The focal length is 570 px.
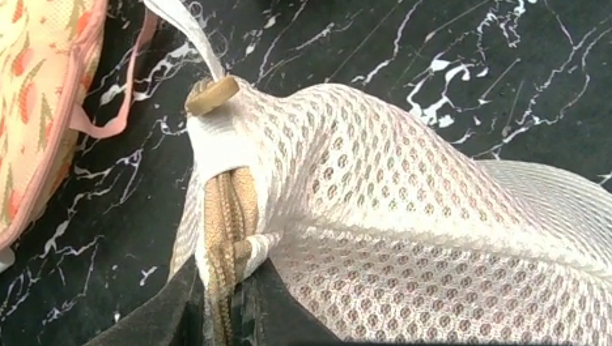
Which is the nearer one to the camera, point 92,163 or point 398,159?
point 398,159

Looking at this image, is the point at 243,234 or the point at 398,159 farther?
the point at 398,159

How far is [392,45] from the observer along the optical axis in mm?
329

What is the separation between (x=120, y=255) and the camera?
1.217 feet

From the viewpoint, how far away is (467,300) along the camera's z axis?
150 millimetres

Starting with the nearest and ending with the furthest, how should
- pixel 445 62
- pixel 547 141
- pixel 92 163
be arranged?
pixel 547 141, pixel 445 62, pixel 92 163

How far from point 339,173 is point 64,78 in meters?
0.30

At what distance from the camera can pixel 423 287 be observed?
14.8 cm

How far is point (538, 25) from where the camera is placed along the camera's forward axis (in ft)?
0.96

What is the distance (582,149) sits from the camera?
26.3cm

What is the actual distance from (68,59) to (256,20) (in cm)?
14.3

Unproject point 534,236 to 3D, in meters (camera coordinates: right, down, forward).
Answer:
(0.060, 0.017, 0.156)

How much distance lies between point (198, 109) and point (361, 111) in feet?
0.17

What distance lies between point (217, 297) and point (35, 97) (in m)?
0.32

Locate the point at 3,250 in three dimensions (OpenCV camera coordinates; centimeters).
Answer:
(-21.1, 5.4, 37.5)

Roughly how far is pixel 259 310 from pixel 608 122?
0.22 metres

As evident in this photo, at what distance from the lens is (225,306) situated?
111mm

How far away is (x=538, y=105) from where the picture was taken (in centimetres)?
27.8

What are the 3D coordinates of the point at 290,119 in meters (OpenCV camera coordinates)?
(-0.004, -0.013, 0.142)

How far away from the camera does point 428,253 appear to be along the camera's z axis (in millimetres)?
149

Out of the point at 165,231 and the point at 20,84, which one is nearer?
the point at 165,231

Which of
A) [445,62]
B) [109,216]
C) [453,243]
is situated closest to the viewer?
[453,243]

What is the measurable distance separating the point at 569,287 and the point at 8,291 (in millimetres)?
400
